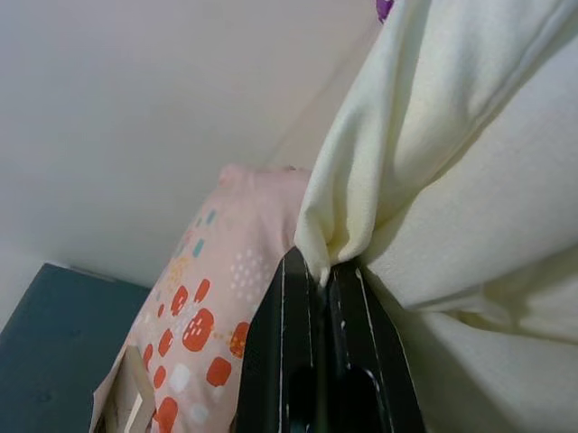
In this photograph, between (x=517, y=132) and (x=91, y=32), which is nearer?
(x=517, y=132)

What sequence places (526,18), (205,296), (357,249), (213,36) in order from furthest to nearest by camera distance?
(213,36) → (205,296) → (357,249) → (526,18)

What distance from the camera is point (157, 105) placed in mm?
868

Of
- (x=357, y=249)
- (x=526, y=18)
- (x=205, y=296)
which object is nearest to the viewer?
(x=526, y=18)

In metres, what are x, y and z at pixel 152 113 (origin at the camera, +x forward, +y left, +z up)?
(0.882, 0.336, 0.245)

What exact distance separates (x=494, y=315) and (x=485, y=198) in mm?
27

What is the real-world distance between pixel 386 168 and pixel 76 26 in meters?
0.94

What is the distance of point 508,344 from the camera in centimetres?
7.9

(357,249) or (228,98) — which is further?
(228,98)

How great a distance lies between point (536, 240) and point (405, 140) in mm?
32

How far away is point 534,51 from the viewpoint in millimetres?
68

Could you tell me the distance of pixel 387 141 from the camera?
0.269 ft

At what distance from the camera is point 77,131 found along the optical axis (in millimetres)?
920

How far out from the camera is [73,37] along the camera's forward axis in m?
0.79

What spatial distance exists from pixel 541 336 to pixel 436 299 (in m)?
0.02

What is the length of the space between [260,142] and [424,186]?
0.86 metres

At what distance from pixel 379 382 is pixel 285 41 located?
2.714 ft

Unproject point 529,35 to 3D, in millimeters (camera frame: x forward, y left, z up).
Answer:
(67, -43, 33)

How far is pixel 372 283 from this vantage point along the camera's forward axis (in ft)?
0.30

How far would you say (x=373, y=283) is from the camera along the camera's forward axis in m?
0.09

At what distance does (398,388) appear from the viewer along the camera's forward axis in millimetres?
64

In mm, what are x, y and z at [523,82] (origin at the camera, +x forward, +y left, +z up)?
(70, -44, 25)

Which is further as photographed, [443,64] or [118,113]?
[118,113]
